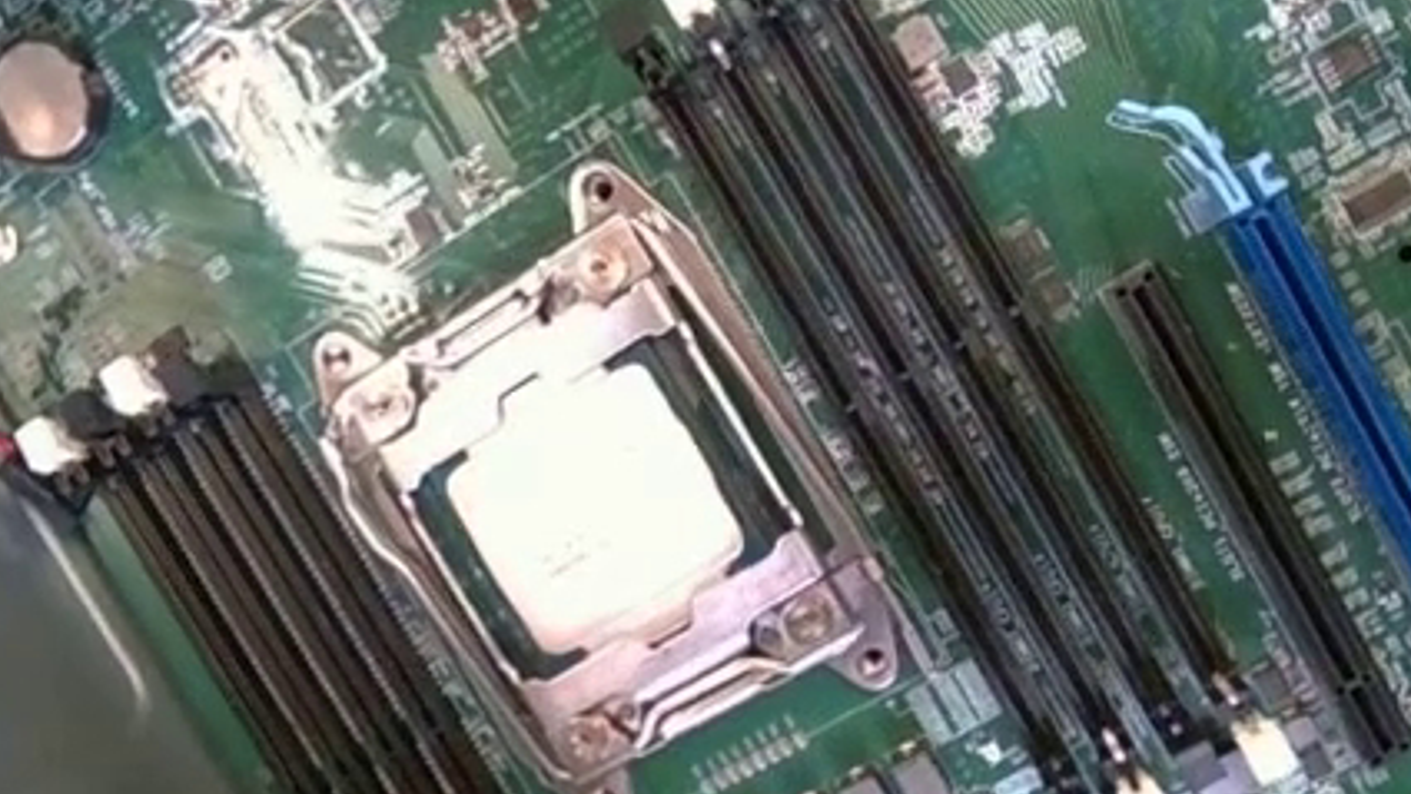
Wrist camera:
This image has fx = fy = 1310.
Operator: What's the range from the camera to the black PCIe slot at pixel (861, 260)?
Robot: 0.216 m.
